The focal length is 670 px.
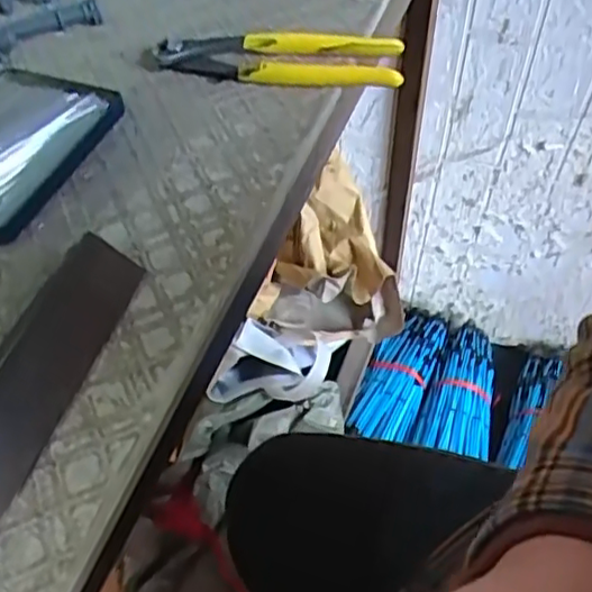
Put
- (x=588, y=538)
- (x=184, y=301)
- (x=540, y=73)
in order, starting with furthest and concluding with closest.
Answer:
1. (x=540, y=73)
2. (x=184, y=301)
3. (x=588, y=538)

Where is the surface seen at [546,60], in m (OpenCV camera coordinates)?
(0.291, -0.274, 0.782)

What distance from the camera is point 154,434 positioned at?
30.1cm

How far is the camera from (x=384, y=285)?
923 millimetres

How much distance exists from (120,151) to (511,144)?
62.6 centimetres

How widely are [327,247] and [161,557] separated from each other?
483mm

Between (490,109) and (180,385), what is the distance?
0.691 m

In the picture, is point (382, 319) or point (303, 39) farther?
point (382, 319)

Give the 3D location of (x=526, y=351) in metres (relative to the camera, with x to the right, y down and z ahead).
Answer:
(0.410, 0.098, 1.197)

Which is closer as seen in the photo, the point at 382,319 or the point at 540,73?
the point at 540,73

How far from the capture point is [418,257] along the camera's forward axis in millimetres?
1129

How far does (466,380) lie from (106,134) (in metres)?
0.811

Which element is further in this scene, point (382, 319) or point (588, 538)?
point (382, 319)

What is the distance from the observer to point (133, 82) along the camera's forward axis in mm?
451

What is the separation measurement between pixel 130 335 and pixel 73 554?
0.105m

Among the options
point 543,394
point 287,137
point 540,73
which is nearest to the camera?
point 287,137

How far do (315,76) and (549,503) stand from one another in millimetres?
309

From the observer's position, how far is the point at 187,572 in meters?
0.899

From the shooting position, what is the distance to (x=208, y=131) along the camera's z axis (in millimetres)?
422

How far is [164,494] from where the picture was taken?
3.039 ft

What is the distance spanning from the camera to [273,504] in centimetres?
55.4

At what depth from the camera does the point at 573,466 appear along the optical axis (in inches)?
9.00

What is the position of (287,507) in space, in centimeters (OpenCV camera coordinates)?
(-0.7, 17.3, 54.9)
